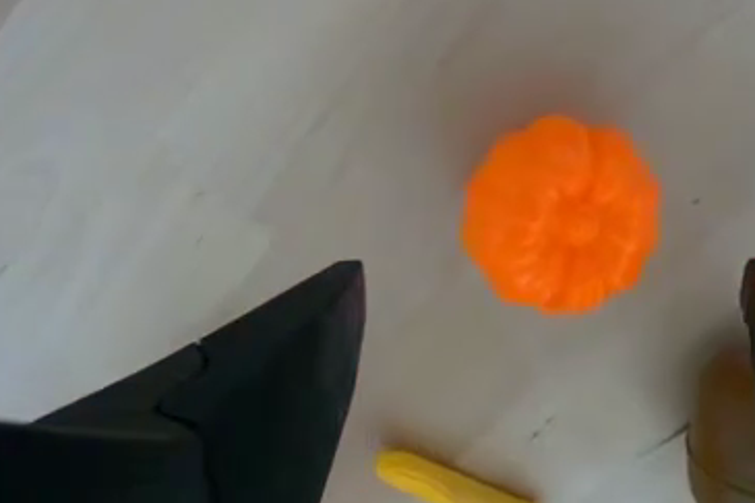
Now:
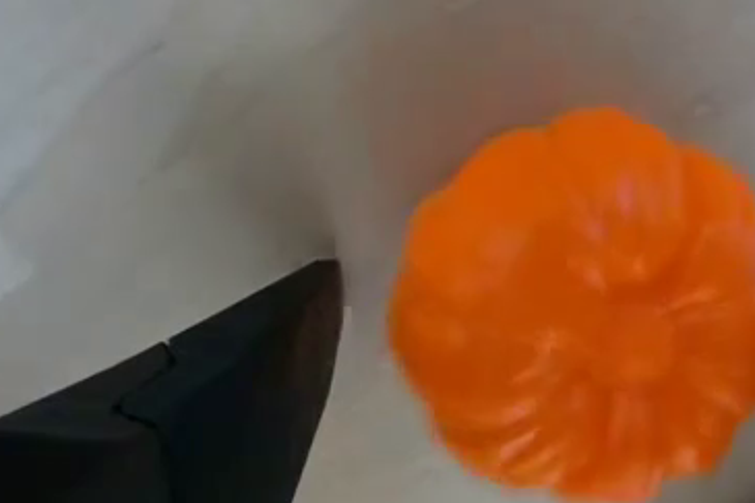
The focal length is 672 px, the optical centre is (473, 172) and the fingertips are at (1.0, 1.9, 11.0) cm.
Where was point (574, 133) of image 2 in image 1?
[537, 131]
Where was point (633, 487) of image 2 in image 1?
[588, 300]
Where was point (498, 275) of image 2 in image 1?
[512, 209]
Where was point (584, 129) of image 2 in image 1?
[547, 130]
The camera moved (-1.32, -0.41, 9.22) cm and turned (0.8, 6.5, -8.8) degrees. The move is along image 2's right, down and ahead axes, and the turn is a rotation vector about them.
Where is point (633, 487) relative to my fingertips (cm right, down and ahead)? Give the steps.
Match in image 1: (588, 300)
Lens distortion: small
With the camera's turn undone = (588, 300) rotated by (-0.8, -6.5, 8.8) degrees = (490, 318)
Disparity in y = 318 - 487 = -169 px
Pixels from centre = 318 - 172 = 146 px
Depth = (focal length * move down - pixels from centre * move ahead) / disparity = (672 * (-0.41) - 146 * 9.22) / (-169) = (-275.52 - 1346.12) / (-169) = -1621.64 / (-169) = 9.6 cm
Right of the camera = (x - centre x) * depth / focal length = (633 - 473) * 9.6 / 672 = 2.3 cm
Down from the camera = (y - centre y) * depth / focal length = (487 - 172) * 9.6 / 672 = 4.5 cm
From the fingertips = (right, down, depth) - fingertips = (2.3, 4.5, 9.6) - (1.0, 1.9, 11.0) = (1.3, 2.6, -1.4) cm
Is that point where the fingertips would close? no
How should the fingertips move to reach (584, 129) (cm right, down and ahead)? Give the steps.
Match in image 1: (547, 130)
Lens distortion: small
With the camera's turn undone = (547, 130) rotated by (-0.8, -6.5, 8.8) degrees = (476, 146)
Disparity in x = 476 - 584 = -108 px
Pixels from centre = 476 - 473 = 3 px
Depth = (focal length * move right - pixels from centre * move ahead) / disparity = (672 * (-1.32) - 3 * 9.22) / (-108) = (-887.04 - 27.66) / (-108) = -914.7 / (-108) = 8.5 cm
Right of the camera = (x - centre x) * depth / focal length = (584 - 473) * 8.5 / 672 = 1.4 cm
Down from the camera = (y - centre y) * depth / focal length = (129 - 172) * 8.5 / 672 = -0.5 cm
From the fingertips = (right, down, depth) - fingertips = (1.4, -0.5, 8.5) - (1.0, 1.9, 11.0) = (0.4, -2.4, -2.5) cm
Is that point where the fingertips would close? no
